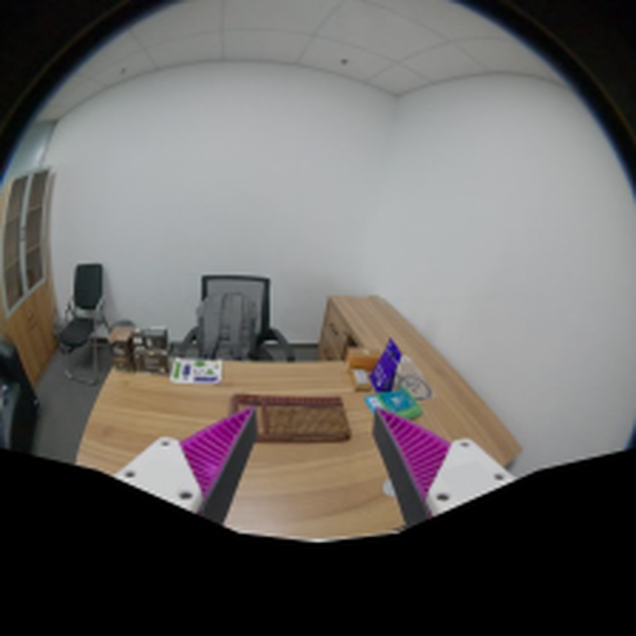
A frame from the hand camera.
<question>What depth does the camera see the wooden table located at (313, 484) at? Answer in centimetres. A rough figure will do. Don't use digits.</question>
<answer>fifty-four centimetres</answer>
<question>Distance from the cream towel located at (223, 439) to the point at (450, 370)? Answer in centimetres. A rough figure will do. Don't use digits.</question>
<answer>no cream towel in view</answer>
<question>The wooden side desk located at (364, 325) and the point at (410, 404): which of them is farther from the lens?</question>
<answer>the wooden side desk located at (364, 325)</answer>
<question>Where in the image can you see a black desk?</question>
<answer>not in the image</answer>
